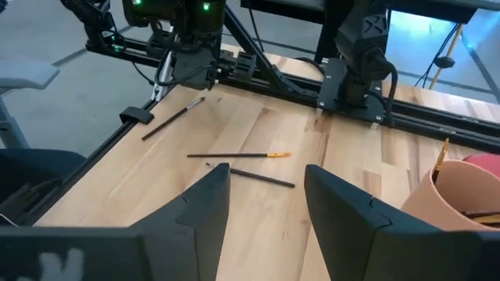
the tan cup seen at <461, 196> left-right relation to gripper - Right.
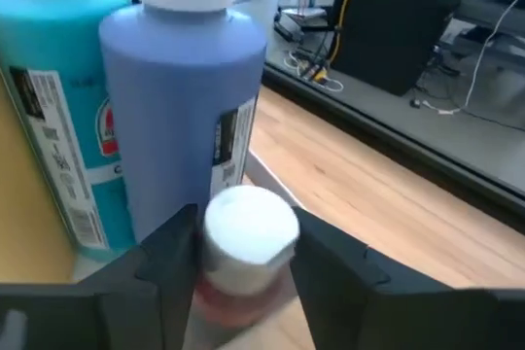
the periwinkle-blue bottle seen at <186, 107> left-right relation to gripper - Left.
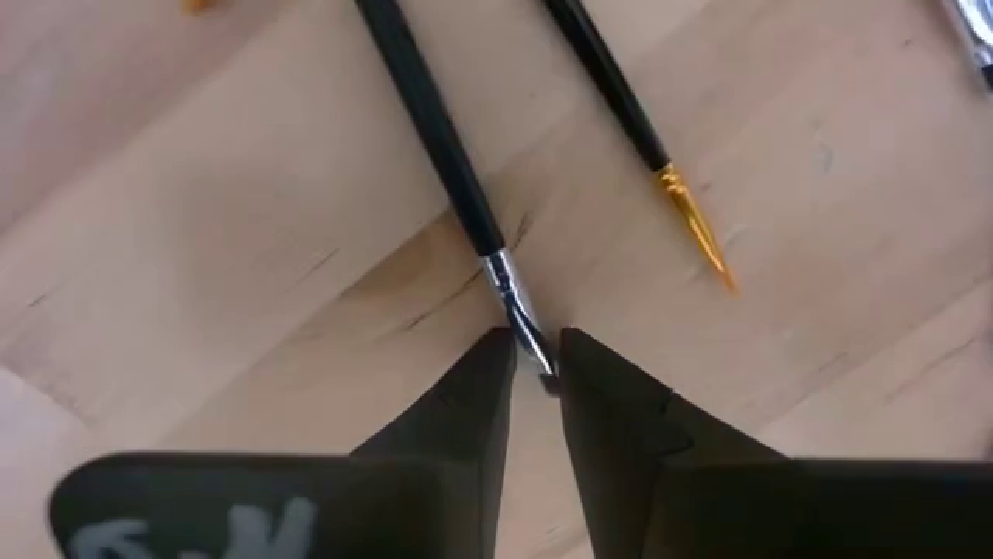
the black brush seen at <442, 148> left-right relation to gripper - Left.
